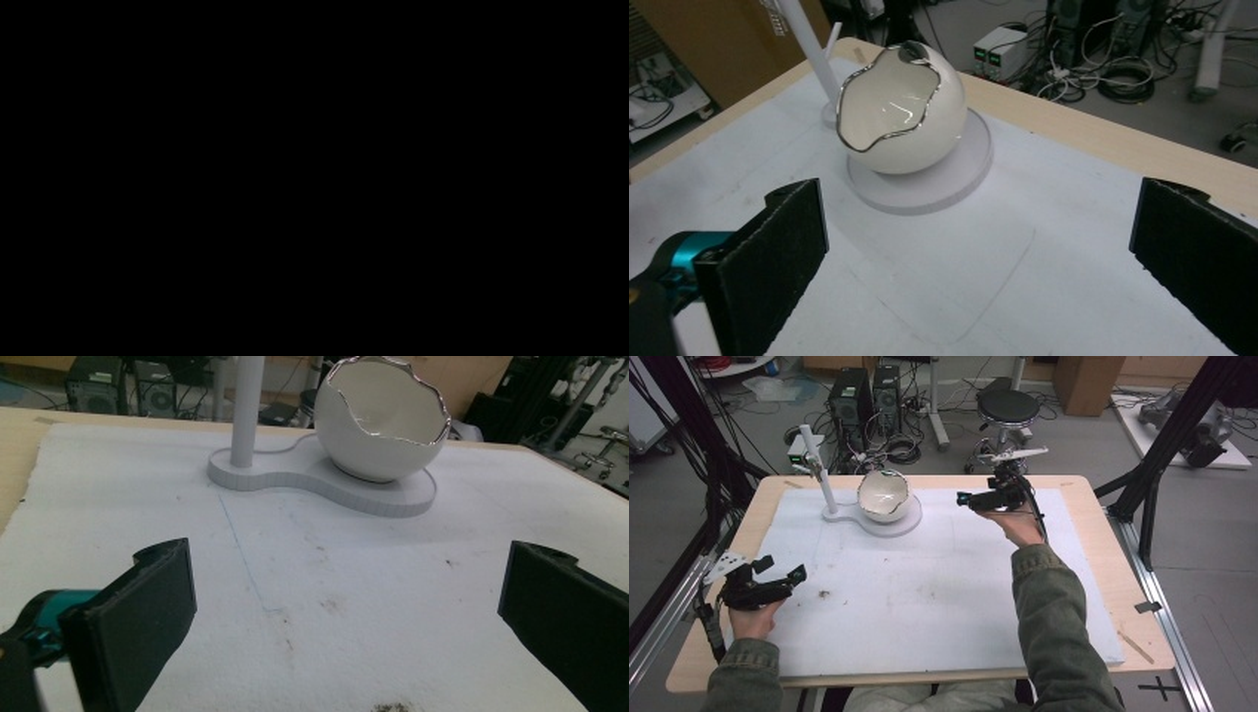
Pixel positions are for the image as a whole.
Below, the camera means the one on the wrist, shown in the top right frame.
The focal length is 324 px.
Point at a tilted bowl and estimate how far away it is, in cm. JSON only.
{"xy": [899, 107], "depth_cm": 36.9}
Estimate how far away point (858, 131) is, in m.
0.345
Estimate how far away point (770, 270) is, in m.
0.067
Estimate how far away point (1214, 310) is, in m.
0.070
